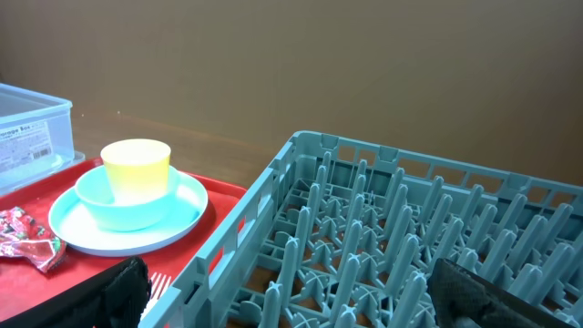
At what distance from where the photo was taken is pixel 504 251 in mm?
325

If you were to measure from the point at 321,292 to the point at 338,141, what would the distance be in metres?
0.250

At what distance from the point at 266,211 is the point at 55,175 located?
33.1 centimetres

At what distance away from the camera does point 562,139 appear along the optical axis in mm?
490

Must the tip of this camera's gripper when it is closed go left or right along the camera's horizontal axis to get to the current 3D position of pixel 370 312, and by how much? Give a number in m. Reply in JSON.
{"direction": "right", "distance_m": 0.079}

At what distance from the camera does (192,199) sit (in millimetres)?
428

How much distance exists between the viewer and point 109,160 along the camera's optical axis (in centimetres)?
33.0

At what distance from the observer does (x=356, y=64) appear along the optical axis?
1.764 feet

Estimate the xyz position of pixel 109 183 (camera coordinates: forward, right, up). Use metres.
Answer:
(0.352, -0.215, -0.025)

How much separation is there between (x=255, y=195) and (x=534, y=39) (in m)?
0.492

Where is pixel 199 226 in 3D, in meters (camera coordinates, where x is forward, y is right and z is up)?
(0.389, -0.118, -0.084)

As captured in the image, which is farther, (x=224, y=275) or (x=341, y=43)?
(x=341, y=43)

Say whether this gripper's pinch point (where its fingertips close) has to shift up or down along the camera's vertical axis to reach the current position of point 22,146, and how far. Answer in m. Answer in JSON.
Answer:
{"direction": "up", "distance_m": 0.058}

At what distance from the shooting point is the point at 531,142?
1.656ft

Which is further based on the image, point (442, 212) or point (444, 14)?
point (444, 14)

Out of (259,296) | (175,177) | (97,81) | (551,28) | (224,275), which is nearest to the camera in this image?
(224,275)

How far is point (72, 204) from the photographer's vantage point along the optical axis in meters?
0.377

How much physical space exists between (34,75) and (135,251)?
29.78 inches

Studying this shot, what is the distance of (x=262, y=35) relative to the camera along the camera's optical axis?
0.567 metres

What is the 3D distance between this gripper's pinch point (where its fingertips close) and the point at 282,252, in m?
0.265

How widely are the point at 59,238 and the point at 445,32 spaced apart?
0.606 m

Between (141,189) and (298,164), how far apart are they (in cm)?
23.7

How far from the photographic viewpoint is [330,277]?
1.055ft

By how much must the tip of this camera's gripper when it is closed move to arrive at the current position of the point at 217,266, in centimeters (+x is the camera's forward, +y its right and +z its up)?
(15.2, -6.0, -5.2)

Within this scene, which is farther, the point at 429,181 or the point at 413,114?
the point at 413,114

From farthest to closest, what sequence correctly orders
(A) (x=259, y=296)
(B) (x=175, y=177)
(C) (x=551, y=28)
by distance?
(C) (x=551, y=28) → (B) (x=175, y=177) → (A) (x=259, y=296)

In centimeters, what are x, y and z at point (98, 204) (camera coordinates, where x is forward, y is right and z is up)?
(32.1, -20.8, -4.6)
